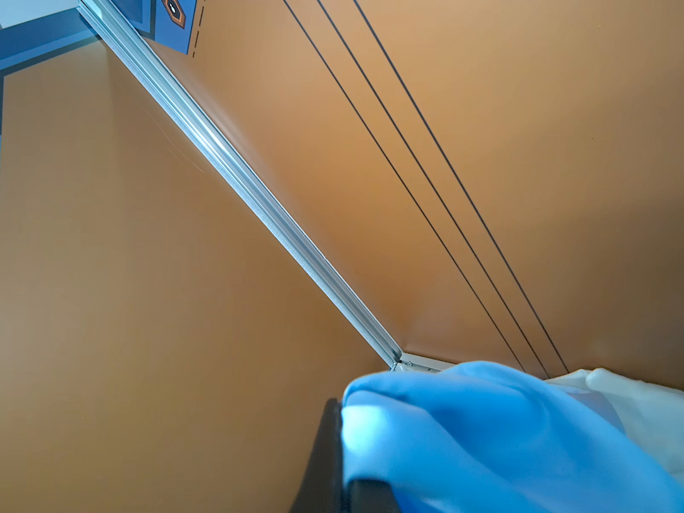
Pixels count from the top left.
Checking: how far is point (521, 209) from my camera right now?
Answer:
The camera is 0.32 m from point (521, 209).
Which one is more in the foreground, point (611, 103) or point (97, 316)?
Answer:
Point (611, 103) is the nearer one.
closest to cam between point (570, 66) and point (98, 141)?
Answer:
That's point (570, 66).
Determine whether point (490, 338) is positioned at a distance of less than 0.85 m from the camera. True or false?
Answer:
true
